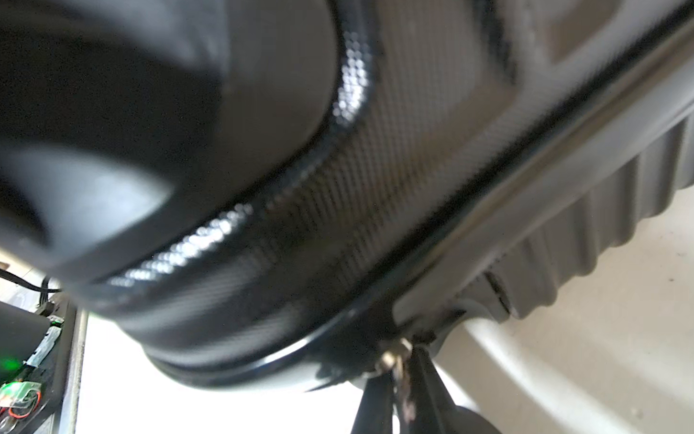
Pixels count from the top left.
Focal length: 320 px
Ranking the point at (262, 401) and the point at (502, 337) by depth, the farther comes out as the point at (262, 401).
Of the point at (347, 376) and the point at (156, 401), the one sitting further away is the point at (156, 401).
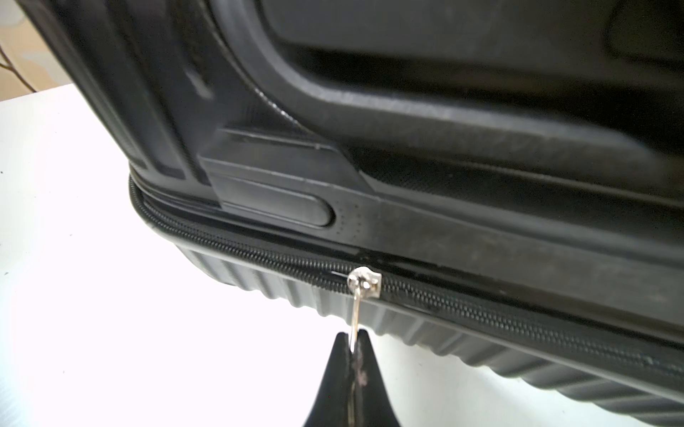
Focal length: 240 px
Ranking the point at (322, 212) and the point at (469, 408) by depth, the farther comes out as the point at (469, 408).
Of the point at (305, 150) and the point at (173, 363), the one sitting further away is the point at (173, 363).
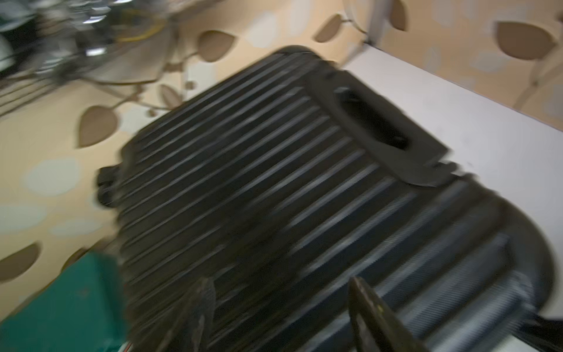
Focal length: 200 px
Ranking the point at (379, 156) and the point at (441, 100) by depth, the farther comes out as the point at (441, 100).
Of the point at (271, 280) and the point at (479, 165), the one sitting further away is the point at (479, 165).
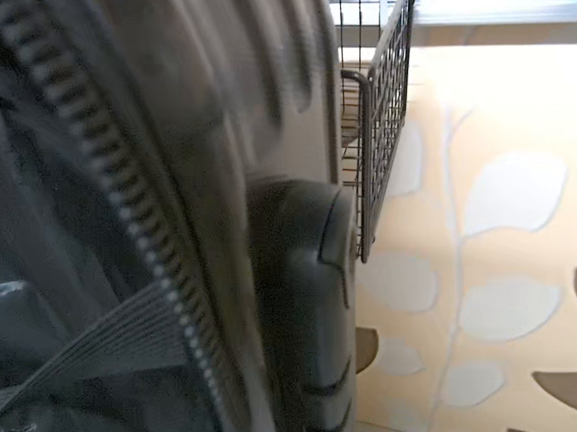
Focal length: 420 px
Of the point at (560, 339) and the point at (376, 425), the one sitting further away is the point at (376, 425).
